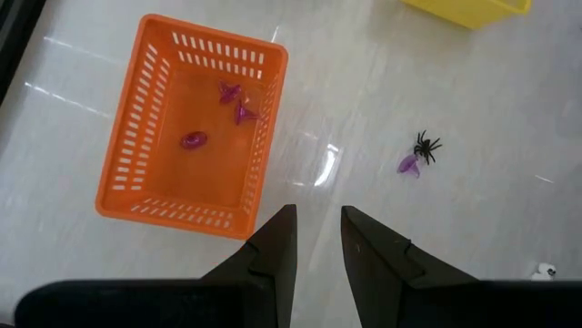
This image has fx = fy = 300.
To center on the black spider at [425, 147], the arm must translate right.
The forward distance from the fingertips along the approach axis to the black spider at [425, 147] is 19.5 cm.
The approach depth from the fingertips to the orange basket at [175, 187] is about 14.7 cm.
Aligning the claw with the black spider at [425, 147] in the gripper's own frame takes 12.4 cm right and 2.8 cm down.
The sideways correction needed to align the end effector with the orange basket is 11.8 cm left.
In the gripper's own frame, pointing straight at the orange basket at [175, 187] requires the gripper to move down.
